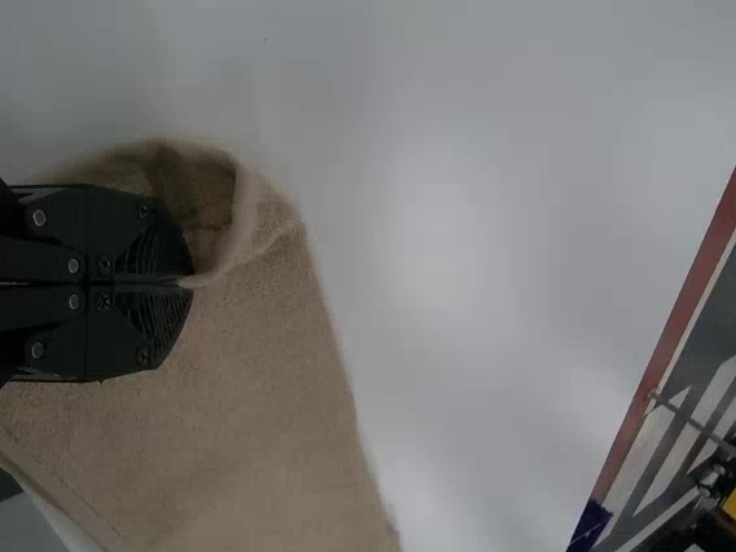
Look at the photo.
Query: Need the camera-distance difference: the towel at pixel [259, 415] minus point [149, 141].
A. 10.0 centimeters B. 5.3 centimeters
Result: A.
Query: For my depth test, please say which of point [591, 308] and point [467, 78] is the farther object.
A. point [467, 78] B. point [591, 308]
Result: B.
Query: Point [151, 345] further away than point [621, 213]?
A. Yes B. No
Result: B.
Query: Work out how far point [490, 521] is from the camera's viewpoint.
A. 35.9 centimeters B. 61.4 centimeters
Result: B.
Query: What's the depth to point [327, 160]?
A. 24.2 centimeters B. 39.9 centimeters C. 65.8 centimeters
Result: A.
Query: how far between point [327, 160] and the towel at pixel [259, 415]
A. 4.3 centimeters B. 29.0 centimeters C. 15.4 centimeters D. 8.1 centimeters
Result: C.
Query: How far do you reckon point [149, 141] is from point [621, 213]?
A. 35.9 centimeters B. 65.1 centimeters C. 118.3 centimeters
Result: A.
